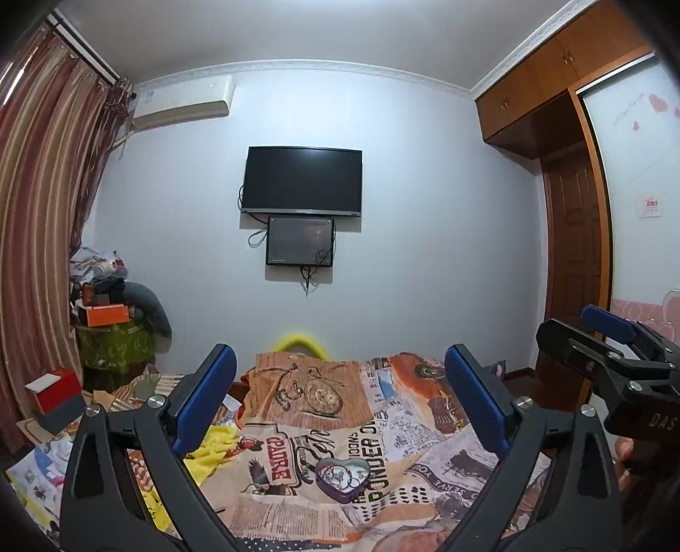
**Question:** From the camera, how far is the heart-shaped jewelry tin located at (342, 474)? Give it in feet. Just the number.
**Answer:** 1.2

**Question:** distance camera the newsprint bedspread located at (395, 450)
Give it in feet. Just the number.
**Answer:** 1.5

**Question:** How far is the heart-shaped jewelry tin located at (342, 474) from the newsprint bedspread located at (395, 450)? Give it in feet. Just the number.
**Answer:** 0.5

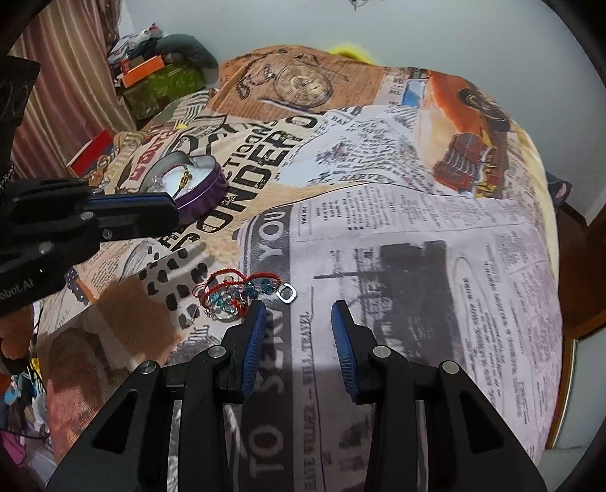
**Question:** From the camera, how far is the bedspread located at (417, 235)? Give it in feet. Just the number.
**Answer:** 0.5

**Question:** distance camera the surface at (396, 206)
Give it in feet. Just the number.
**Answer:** 0.5

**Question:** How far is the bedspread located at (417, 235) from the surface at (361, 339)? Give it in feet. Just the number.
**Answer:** 0.3

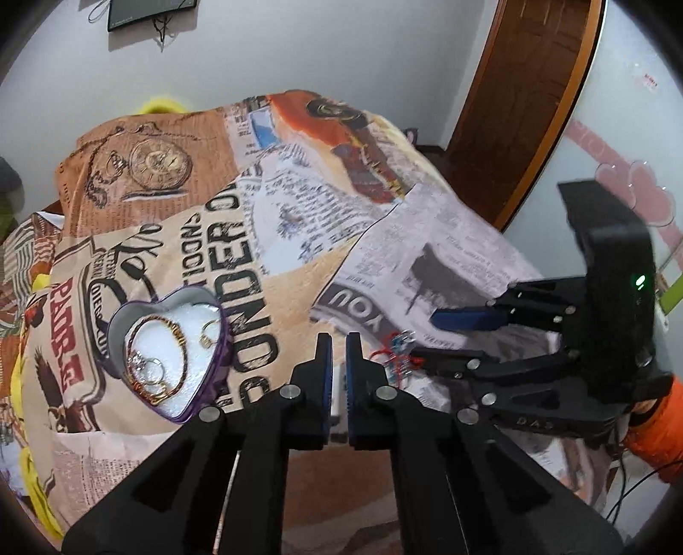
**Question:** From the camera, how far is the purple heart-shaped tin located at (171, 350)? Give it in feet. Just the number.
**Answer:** 0.5

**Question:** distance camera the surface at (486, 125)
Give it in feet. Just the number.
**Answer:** 4.9

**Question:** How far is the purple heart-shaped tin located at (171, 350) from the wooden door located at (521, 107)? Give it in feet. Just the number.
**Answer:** 6.8

